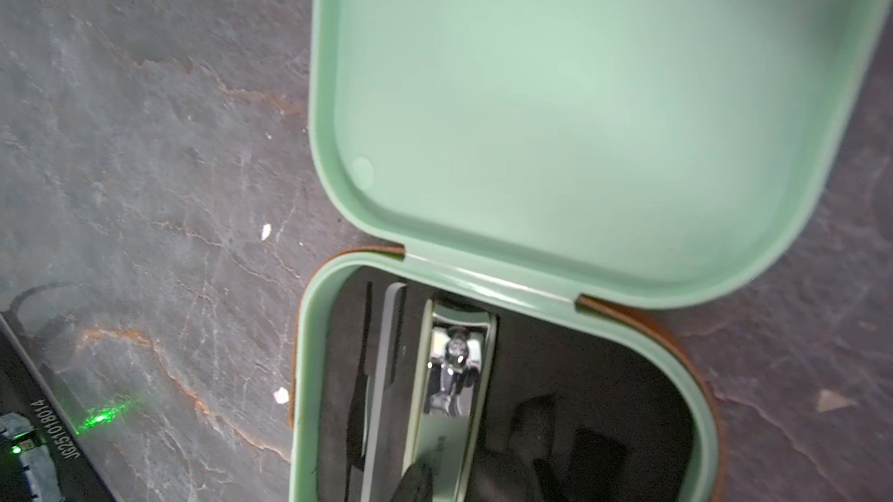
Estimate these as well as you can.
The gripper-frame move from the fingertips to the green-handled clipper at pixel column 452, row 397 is 1 cm left, 2 cm up and 1 cm forward.
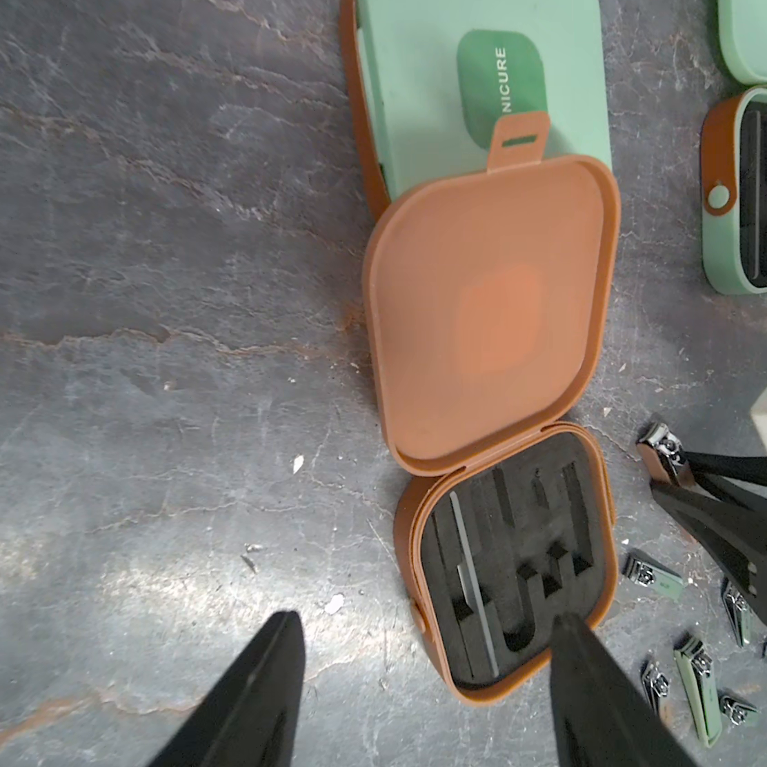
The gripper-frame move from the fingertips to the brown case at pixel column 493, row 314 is 3 cm right, 3 cm up and 10 cm forward.
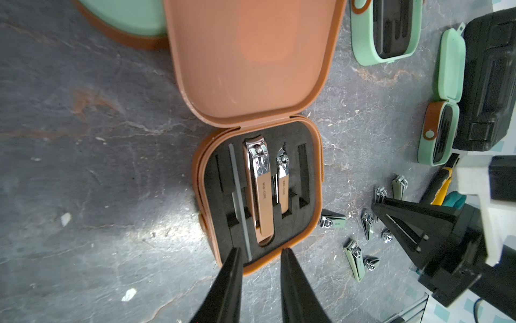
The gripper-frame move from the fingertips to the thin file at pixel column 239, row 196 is 1 cm left, 1 cm up and 4 cm forward.
